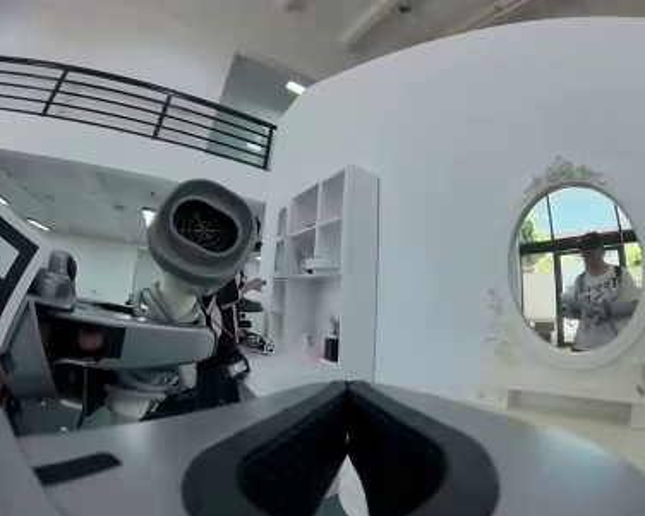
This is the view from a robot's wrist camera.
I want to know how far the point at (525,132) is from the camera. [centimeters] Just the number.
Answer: 78.5
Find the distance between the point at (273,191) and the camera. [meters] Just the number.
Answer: 2.976
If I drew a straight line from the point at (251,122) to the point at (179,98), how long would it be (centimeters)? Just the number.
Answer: 102.4
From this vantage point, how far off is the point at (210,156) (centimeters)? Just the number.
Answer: 301.2
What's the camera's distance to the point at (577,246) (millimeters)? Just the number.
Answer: 645
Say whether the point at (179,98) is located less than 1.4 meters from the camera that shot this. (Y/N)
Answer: N
